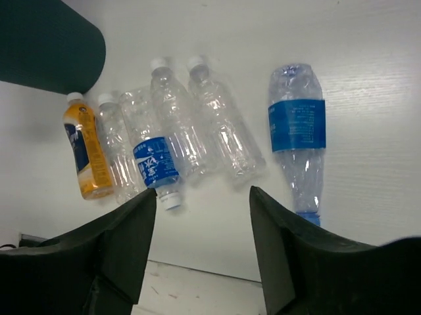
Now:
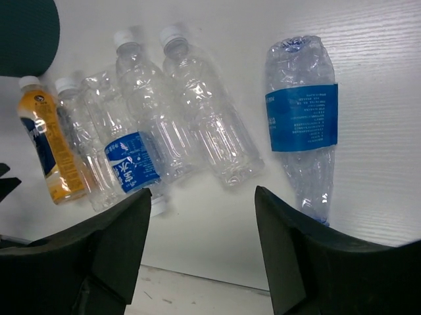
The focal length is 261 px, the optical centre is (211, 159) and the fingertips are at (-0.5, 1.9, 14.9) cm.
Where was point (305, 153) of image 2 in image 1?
[299, 152]
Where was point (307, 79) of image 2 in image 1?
[301, 96]
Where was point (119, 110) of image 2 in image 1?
[149, 118]
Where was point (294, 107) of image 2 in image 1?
[289, 115]
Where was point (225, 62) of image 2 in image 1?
[237, 84]
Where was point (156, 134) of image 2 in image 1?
[178, 137]
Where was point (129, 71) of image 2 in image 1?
[161, 88]
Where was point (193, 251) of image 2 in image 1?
[200, 246]
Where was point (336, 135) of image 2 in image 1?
[324, 141]
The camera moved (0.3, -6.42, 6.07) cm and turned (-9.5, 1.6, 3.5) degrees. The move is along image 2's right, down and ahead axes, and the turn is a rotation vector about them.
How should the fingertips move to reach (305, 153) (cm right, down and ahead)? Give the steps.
In image 1: (299, 152)
Lens distortion: small
Corrected for the turn = (299, 152) rotated by (9.5, -1.6, -3.5) degrees = (291, 103)
Shift in y = 103 - 153 = -50 px
Pixels from centre = 103 - 159 = -56 px
Depth = (focal length * move down - pixels from centre * move ahead) / shift = (261 * (-6.42) - (-56) * 6.07) / (-50) = (-1675.62 - (-339.92)) / (-50) = -1335.7 / (-50) = 26.7 cm
Right of the camera = (x - centre x) * depth / focal length = (305 - 211) * 26.7 / 261 = 9.6 cm
Down from the camera = (y - centre y) * depth / focal length = (153 - 159) * 26.7 / 261 = -0.6 cm
Offset = (right, down, depth) - fingertips = (9.6, -0.6, 26.7) - (-0.5, 1.9, 14.9) = (10.1, -2.5, 11.8) cm
Between the fingers? no
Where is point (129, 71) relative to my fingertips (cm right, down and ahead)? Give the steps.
In image 1: (161, 88)
Lens distortion: small
Corrected for the turn = (161, 88) rotated by (9.5, -1.6, -3.5) degrees = (144, 42)
Shift in y = 42 - 71 = -29 px
Pixels from centre = 42 - 159 = -117 px
Depth = (focal length * move down - pixels from centre * move ahead) / shift = (261 * (-6.42) - (-117) * 6.07) / (-29) = (-1675.62 - (-710.19)) / (-29) = -965.43 / (-29) = 33.3 cm
Right of the camera = (x - centre x) * depth / focal length = (129 - 211) * 33.3 / 261 = -10.5 cm
Down from the camera = (y - centre y) * depth / focal length = (71 - 159) * 33.3 / 261 = -11.2 cm
Offset = (right, down, depth) - fingertips = (-10.5, -11.2, 33.3) - (-0.5, 1.9, 14.9) = (-10.0, -13.1, 18.4) cm
Between the fingers? no
